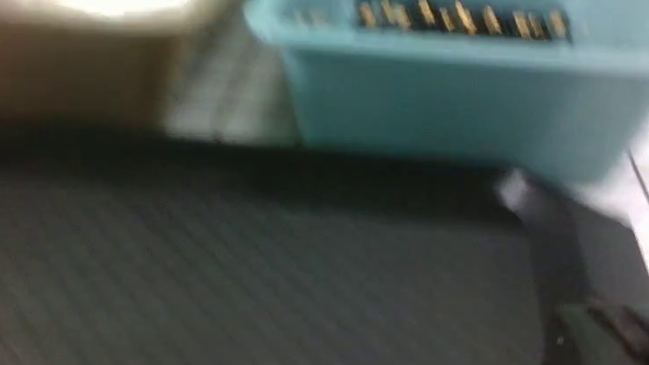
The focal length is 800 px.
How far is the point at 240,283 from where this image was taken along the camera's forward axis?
0.366 m

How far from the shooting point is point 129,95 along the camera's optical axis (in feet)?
1.413

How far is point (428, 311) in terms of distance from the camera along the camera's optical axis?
1.166 feet

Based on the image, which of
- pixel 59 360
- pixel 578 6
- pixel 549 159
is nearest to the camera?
pixel 59 360

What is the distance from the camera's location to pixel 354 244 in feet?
1.286

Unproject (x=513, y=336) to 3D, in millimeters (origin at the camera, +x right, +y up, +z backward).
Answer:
(80, -65, -345)

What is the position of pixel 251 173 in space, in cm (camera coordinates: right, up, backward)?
(-4.0, 0.5, -43.9)

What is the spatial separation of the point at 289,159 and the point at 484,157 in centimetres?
10.4

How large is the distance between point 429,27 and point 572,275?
0.289 m

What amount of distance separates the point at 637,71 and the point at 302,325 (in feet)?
0.611

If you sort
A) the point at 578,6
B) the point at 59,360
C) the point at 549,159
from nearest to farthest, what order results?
the point at 59,360, the point at 549,159, the point at 578,6

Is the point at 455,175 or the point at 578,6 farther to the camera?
the point at 578,6

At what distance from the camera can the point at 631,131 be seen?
39.9cm

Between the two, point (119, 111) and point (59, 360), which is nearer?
point (59, 360)

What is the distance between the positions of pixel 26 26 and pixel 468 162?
0.779ft

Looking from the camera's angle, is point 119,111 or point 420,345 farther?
point 119,111

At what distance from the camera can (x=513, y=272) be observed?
0.381 meters

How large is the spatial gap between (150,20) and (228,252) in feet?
0.388

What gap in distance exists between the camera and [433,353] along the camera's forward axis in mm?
335

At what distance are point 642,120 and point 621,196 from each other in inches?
2.51

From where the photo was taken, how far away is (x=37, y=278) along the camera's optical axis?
0.362 m

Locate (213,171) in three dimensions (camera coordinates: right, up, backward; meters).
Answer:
(-0.061, 0.006, -0.440)

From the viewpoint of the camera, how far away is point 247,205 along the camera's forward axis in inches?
16.36
